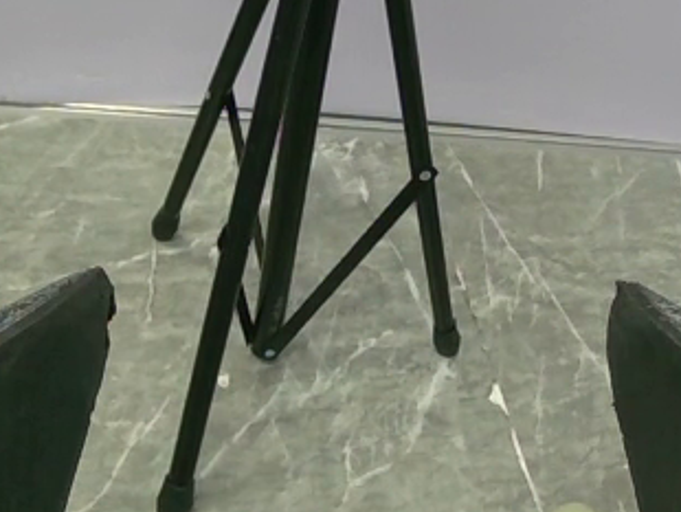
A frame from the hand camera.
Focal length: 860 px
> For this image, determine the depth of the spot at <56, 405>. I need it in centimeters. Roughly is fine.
13
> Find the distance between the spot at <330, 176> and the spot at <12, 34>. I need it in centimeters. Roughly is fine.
28
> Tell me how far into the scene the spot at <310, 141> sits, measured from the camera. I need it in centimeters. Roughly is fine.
45
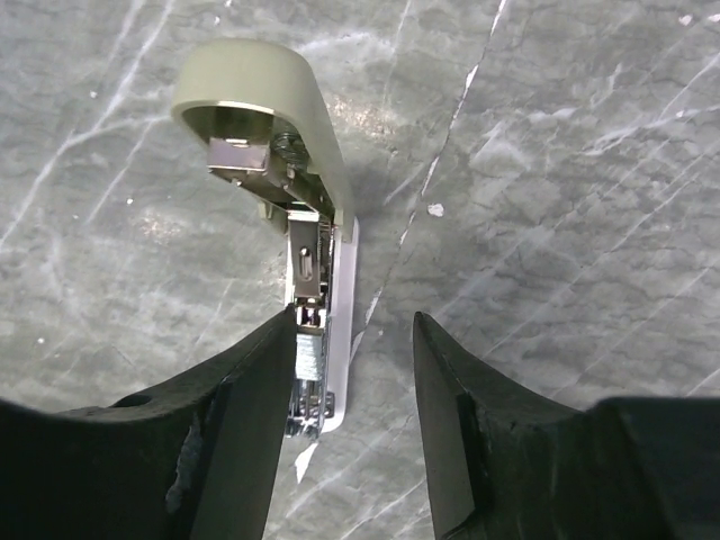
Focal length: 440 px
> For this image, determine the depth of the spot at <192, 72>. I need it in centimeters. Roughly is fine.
8
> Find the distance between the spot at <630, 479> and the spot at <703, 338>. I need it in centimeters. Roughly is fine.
21
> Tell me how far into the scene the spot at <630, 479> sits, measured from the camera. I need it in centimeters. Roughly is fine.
3
